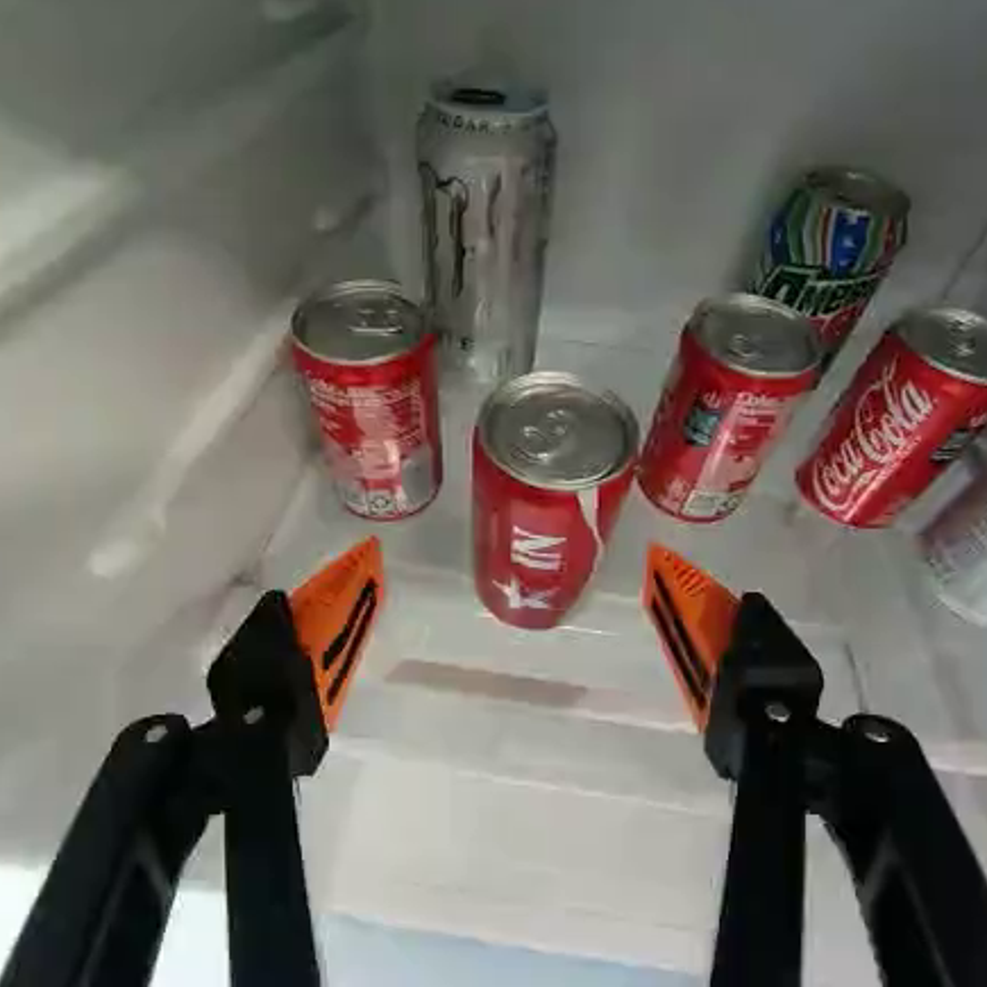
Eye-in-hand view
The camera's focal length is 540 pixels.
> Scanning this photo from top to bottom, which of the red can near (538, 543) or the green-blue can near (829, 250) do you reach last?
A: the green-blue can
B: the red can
B
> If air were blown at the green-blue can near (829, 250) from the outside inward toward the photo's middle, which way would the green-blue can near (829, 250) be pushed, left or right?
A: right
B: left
B
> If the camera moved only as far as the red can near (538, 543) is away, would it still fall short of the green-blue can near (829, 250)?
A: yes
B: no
A
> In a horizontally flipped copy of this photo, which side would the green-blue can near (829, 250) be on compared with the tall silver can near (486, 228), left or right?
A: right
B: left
B
